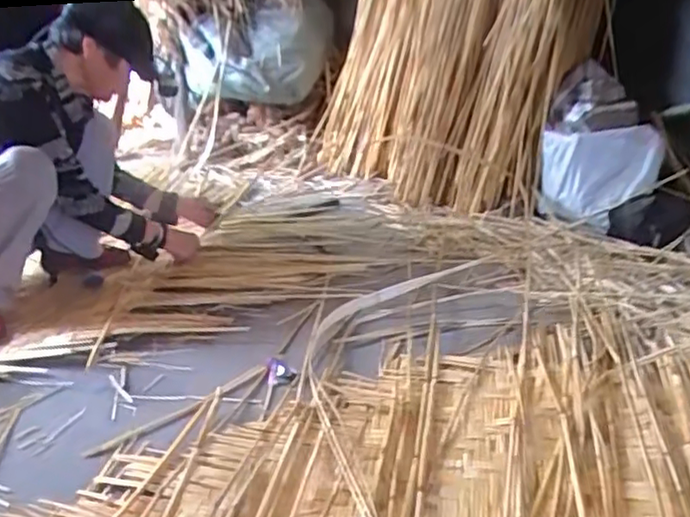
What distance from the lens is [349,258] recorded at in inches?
62.36

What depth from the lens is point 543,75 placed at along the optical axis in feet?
5.098

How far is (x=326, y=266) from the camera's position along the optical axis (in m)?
1.556

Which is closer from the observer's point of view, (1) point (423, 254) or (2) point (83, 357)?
(2) point (83, 357)

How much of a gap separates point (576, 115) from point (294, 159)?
117.4 centimetres

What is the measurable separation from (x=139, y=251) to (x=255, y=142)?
135.8 centimetres

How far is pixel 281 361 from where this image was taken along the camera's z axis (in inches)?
45.46

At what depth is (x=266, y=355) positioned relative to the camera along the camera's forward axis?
3.851ft

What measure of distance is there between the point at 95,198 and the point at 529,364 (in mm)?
986

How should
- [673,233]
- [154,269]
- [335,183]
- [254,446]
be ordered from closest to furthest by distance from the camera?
[254,446] < [673,233] < [154,269] < [335,183]

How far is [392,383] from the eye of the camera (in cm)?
104.3

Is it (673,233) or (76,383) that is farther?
(673,233)

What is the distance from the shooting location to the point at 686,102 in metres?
1.452

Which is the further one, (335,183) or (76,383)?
(335,183)

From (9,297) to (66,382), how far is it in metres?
0.325

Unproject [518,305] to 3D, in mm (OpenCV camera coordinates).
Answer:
(344, 93, 1242)

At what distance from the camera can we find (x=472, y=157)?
1.641 m

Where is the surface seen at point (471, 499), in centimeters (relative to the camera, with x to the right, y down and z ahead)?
(16.4, 31.3, 81.6)

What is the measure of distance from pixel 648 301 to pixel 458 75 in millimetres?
750

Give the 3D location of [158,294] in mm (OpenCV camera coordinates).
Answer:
(-431, 83, 1473)

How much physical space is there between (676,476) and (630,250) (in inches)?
27.86

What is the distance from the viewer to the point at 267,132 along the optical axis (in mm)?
2803

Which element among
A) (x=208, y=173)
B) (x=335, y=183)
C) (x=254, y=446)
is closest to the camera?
(x=254, y=446)
